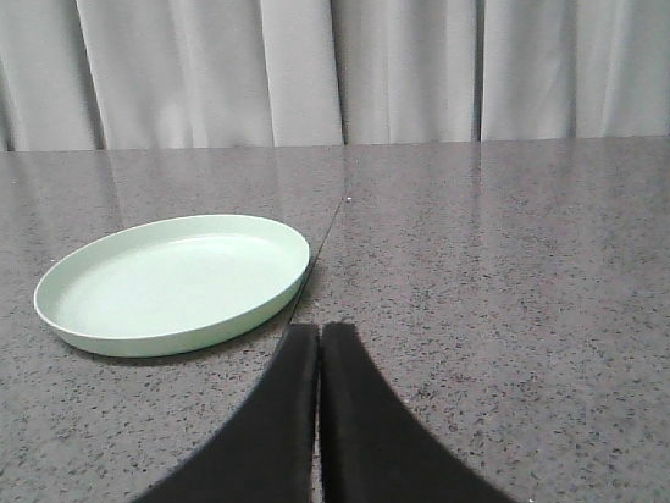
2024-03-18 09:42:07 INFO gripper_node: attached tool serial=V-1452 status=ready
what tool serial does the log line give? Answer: The tool serial is V-1452.
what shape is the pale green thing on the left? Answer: It looks like a shallow oval dish with a raised rim.
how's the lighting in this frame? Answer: Bright and fairly even
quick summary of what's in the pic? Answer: A pale green dish sits on a grey speckled surface with whitish curtain-like folds behind it and a dark bar sticking up from the bottom edge.
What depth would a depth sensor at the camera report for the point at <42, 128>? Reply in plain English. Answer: Roughly 31.6 inches from the viewpoint.
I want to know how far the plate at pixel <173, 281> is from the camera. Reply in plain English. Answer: I'd estimate 16.9 inches.
